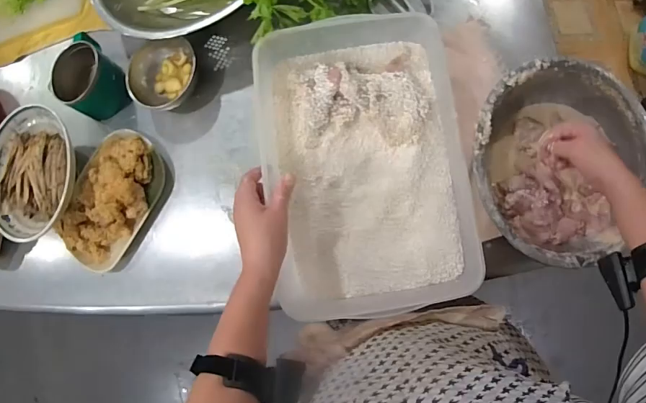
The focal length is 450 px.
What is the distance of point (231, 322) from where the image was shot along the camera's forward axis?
1.432 ft

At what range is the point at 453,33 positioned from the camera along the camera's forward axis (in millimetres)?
634

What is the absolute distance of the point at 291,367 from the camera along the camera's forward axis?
1.487ft

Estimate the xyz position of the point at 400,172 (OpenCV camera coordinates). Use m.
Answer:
(0.102, -0.039, 0.583)

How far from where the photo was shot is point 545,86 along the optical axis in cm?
56.3

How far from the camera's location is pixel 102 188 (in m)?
0.609

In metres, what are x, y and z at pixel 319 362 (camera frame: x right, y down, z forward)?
(-0.009, 0.187, 0.495)

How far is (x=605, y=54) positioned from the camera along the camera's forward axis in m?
1.341

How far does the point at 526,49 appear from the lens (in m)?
0.615

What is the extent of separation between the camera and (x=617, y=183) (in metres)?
0.421

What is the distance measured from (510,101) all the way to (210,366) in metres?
0.505

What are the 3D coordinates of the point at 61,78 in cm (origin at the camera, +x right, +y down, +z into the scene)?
(-42.8, -17.5, 60.3)

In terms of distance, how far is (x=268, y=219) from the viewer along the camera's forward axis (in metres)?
0.491
